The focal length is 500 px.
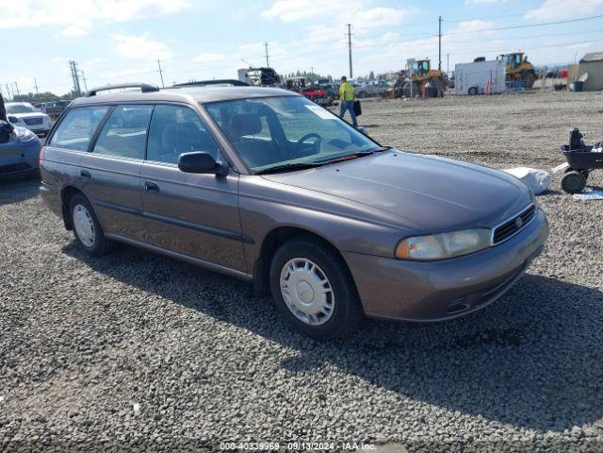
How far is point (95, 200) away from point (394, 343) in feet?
10.8

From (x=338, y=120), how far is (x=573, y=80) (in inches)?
1507

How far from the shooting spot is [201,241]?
396 centimetres

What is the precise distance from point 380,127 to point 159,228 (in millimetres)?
14486

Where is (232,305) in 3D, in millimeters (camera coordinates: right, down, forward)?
(-571, 648, 4098)

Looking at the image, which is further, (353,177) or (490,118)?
(490,118)

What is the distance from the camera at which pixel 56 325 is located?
3957mm

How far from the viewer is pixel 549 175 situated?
23.6ft

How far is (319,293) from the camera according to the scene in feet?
10.8

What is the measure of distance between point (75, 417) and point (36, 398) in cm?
40

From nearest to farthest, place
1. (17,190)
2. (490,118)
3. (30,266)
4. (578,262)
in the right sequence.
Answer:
(578,262) < (30,266) < (17,190) < (490,118)

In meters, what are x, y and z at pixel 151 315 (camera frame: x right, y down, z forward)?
(-1.22, 0.72, 4.03)

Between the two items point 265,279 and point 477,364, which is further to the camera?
point 265,279

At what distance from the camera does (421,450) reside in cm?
243

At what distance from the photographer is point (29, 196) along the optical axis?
9.06m

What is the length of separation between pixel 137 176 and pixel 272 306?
5.43ft

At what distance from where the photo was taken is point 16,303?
14.5 feet

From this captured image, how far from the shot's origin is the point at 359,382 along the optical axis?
3006mm

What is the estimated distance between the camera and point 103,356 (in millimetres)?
3475

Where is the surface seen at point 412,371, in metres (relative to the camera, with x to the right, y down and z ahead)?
(0.69, 0.89, 3.08)

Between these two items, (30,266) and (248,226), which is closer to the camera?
(248,226)

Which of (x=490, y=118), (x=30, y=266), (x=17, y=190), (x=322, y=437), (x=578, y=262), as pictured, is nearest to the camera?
(x=322, y=437)

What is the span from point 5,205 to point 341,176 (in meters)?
7.34
